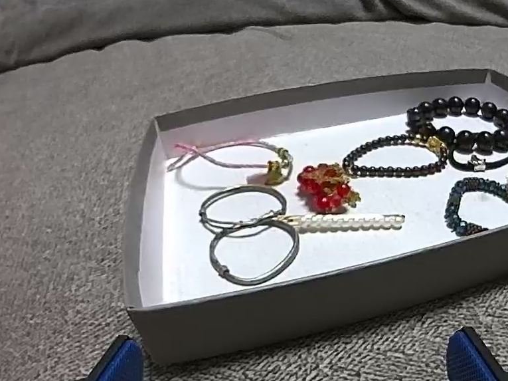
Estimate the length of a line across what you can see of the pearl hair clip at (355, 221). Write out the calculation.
Real size: about 6.3 cm
Opposite edges: (288, 225), (404, 219)
Size in pixels = sqrt((404 - 288)^2 + (225 - 219)^2) = 116 px
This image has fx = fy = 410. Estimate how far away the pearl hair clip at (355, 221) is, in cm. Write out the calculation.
Distance from the camera = focal length * real size / size in pixels = 410 * 6.3 / 116 = 22.3 cm
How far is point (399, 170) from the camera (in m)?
0.252
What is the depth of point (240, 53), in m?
0.506
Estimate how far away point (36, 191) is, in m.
0.268
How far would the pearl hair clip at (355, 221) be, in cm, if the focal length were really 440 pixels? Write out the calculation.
Distance from the camera = focal length * real size / size in pixels = 440 * 6.3 / 116 = 23.9 cm
